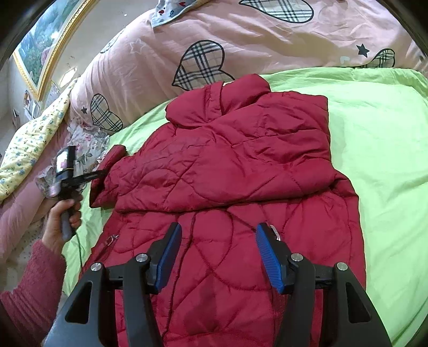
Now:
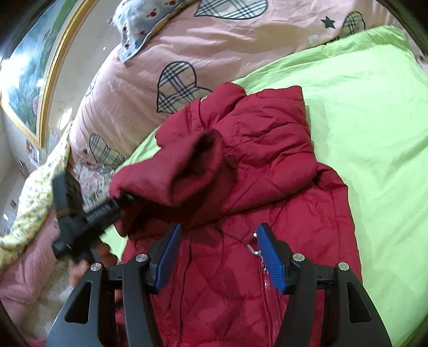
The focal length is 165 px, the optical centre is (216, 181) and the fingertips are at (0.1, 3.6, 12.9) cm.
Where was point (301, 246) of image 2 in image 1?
[317, 242]
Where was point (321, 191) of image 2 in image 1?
[337, 196]
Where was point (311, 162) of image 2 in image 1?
[330, 168]
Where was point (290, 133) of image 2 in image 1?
[314, 138]
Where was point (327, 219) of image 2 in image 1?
[342, 221]
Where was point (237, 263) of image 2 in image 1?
[247, 252]
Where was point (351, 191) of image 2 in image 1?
[360, 203]
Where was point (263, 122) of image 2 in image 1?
[292, 121]
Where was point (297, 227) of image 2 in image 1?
[313, 224]
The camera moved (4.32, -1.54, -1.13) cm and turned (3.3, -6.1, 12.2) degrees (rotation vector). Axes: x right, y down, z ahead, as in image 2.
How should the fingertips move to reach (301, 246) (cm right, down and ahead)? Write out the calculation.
Match in image 1: (317, 242)
Lens distortion: too large to triangulate
Estimated depth ~ 12.3 cm
Right of the camera ~ 7.5 cm
Down from the camera ~ 5.7 cm
From the fingertips = (right, down, depth) - fingertips = (7.5, 5.7, 12.3) - (0.1, 3.6, 12.9) = (7.4, 2.1, -0.6) cm
Between the fingers? no
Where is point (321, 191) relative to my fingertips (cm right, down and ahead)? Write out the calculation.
Match in image 1: (337, 196)
Lens distortion: too large to triangulate
Estimated depth ~ 14.4 cm
Right of the camera ~ 10.8 cm
Down from the camera ~ 1.0 cm
From the fingertips = (right, down, depth) - fingertips = (10.8, 1.0, 14.4) - (0.1, 3.6, 12.9) = (10.7, -2.6, 1.5) cm
Between the fingers? no
